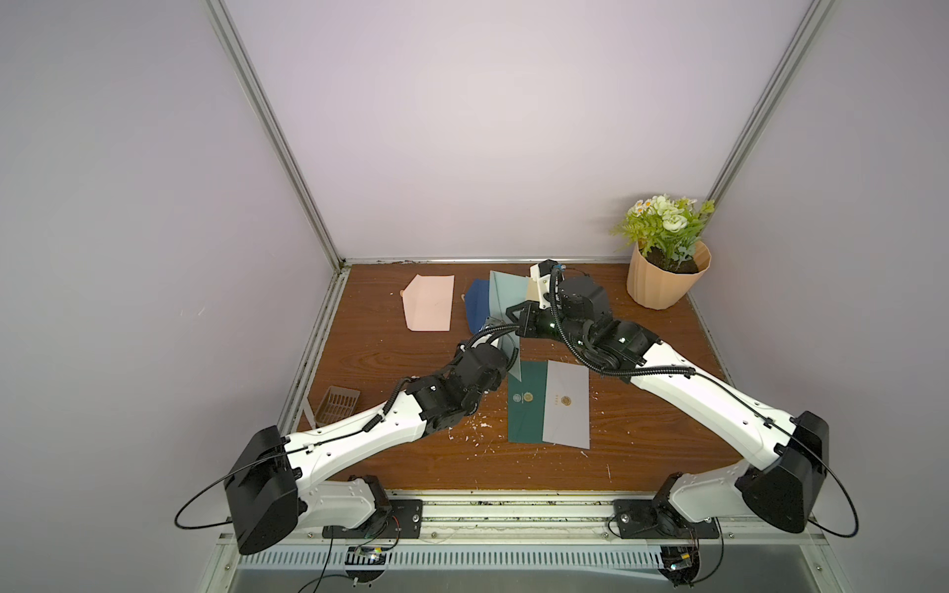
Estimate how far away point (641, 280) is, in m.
1.031
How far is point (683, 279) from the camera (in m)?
0.999
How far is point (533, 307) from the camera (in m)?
0.632
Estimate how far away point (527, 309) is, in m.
0.636
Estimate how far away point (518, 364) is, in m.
0.735
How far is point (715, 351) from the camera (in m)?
1.068
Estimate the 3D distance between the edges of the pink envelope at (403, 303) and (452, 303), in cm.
15.4
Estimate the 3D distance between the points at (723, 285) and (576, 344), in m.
0.681
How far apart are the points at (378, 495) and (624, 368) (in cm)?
49.7
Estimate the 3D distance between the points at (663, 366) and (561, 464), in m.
0.441
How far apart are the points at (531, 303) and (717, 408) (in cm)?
30.7
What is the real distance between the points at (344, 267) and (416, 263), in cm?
25.3
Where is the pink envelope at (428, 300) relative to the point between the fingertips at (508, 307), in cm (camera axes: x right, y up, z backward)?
-23.0, 0.7, -39.5
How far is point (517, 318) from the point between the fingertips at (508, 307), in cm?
4.3
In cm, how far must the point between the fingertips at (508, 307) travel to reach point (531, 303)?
10.9
